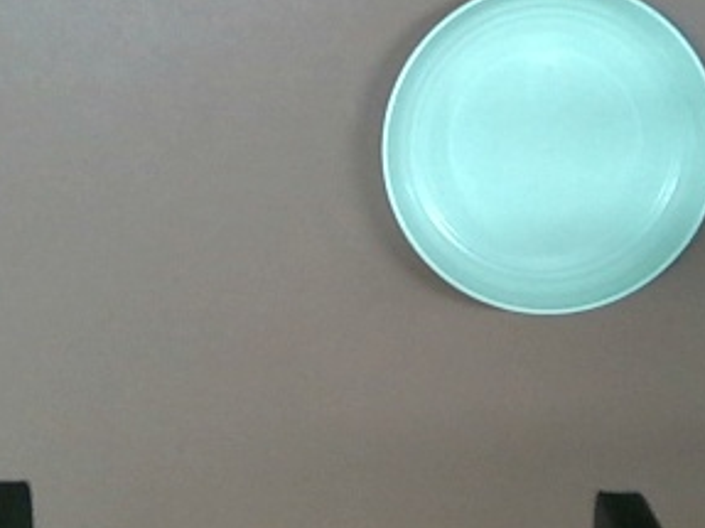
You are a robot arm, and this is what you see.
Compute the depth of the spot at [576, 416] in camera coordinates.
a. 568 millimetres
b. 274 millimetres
a.

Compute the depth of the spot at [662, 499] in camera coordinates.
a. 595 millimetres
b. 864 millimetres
a.

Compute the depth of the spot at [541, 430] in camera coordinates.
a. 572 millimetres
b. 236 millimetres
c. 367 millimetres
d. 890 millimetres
a.

